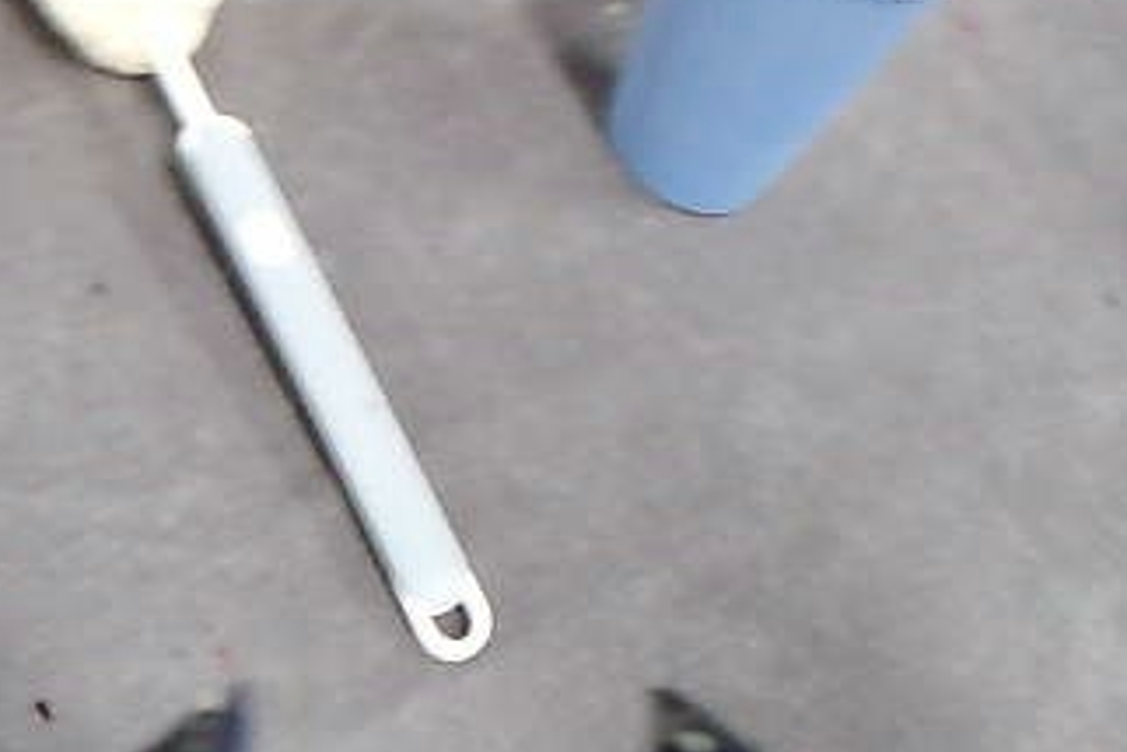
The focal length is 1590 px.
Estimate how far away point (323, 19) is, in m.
0.499
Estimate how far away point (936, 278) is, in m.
0.524
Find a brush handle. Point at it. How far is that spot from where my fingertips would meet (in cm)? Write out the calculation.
Where the fingertips would meet: pixel (445, 746), depth ~ 13.3 cm
Brush handle: pixel (222, 162), depth ~ 42.1 cm
Forward = object depth - fingertip depth = 42.1 - 13.3 = 28.8 cm
Right of the fingertips ~ -5.9 cm
Down from the fingertips ~ -9.7 cm
Distance = sqrt(forward**2 + right**2 + down**2) = sqrt(28.8**2 + (-5.9)**2 + (-9.7)**2) = 31.0 cm
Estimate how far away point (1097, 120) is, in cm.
60.1
